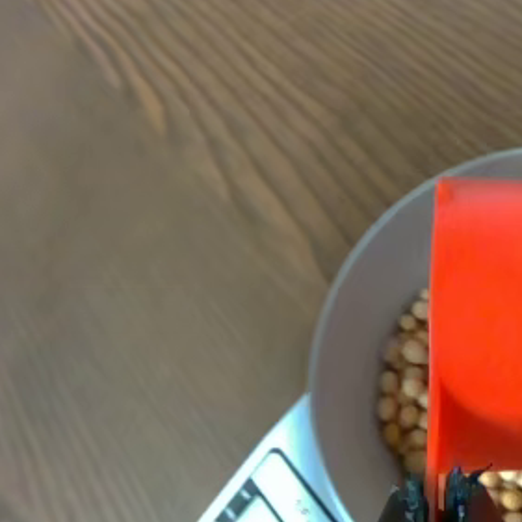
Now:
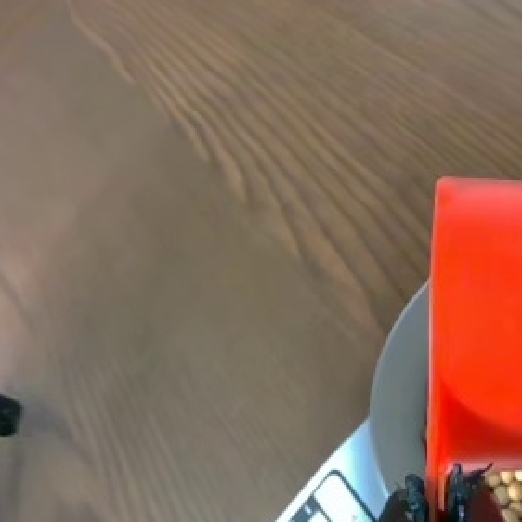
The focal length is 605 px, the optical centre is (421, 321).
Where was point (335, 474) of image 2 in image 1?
[275, 453]
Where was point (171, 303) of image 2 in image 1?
[82, 256]
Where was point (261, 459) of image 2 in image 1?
[191, 435]
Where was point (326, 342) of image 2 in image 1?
[262, 298]
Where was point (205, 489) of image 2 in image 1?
[128, 470]
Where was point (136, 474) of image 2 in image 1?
[48, 455]
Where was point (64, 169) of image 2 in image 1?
out of view
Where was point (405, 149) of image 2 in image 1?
[350, 71]
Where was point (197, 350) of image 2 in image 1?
[114, 310]
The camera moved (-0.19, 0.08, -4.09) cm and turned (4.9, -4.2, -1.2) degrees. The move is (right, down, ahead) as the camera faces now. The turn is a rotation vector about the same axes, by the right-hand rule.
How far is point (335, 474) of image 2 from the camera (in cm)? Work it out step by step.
In image 1: (275, 453)
Lens distortion: small
Without the rotation = (275, 453) rotated by (-4.9, 4.2, 1.2) degrees = (315, 503)
Disparity in y = 503 − 474 = 29 px
Pixels from centre = 503 − 321 = 182 px
Depth = (focal length × move down − pixels from centre × move ahead) / disparity = (605 × 0.08 − 182 × (-4.09)) / 29 = (48.4 − (-744.38)) / 29 = 792.78 / 29 = 27.3 cm
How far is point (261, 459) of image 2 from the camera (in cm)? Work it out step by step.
In image 1: (191, 435)
Lens distortion: small
Without the rotation = (191, 435) rotated by (-4.9, 4.2, 1.2) degrees = (234, 482)
Disparity in x = 234 − 261 = -27 px
Pixels from centre = 234 − 421 = -187 px
Depth = (focal length × move right − pixels from centre × move ahead) / disparity = (605 × (-0.19) − (-187) × (-4.09)) / (-27) = (-114.95 − 764.83) / (-27) = -879.78 / (-27) = 32.6 cm
